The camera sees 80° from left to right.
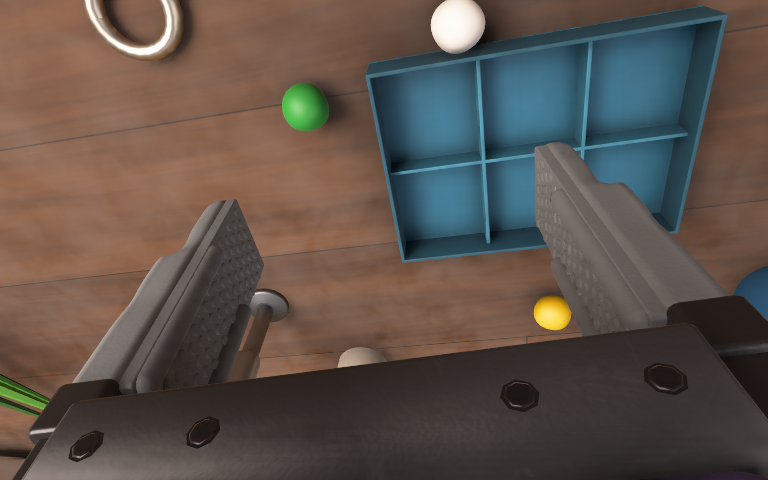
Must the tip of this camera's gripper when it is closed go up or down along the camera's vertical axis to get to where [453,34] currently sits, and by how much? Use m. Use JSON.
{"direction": "up", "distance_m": 0.118}

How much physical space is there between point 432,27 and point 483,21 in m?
0.03

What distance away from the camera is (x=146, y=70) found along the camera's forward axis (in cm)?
34.2

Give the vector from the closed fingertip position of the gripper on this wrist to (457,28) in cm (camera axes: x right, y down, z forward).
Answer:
(4.4, -12.0, 13.1)

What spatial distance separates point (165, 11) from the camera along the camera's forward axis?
1.009 feet

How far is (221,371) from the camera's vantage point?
120mm

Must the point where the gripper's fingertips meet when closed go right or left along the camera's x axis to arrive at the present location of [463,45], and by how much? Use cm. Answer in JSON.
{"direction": "right", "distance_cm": 4.9}

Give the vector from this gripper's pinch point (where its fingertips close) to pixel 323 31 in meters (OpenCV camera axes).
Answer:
(-0.043, -0.135, 0.167)

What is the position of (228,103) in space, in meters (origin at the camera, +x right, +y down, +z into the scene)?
(-0.119, -0.104, 0.354)

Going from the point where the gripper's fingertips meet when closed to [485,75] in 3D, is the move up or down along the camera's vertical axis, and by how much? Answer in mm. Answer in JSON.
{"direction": "up", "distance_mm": 107}

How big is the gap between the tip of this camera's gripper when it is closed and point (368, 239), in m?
0.27

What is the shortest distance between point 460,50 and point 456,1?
1.12 inches

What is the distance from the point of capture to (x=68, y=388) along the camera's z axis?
0.09 m

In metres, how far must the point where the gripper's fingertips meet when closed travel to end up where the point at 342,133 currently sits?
0.23

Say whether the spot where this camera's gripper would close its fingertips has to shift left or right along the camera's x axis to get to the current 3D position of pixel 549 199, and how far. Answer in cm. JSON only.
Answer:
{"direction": "right", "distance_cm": 4.5}

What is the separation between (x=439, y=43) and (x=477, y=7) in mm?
31

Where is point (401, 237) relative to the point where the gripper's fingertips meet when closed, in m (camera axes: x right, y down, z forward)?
(0.013, 0.008, 0.231)

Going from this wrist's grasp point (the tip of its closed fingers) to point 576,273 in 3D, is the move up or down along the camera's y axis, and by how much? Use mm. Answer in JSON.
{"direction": "down", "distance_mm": 18}

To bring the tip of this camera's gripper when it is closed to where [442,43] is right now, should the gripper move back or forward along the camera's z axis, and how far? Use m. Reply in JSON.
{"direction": "forward", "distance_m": 0.143}

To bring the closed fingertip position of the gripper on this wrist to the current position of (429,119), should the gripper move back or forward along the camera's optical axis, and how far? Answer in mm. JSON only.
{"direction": "forward", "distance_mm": 196}
